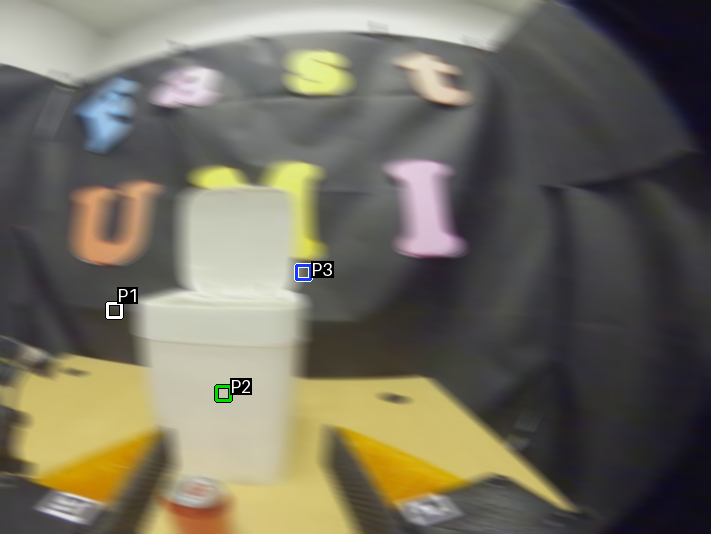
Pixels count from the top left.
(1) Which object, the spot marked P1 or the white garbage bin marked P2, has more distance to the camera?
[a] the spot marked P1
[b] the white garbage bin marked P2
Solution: a
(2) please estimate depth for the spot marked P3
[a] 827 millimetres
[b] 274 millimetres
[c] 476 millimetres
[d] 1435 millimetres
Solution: a
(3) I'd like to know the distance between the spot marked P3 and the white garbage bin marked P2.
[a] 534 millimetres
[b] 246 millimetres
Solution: a
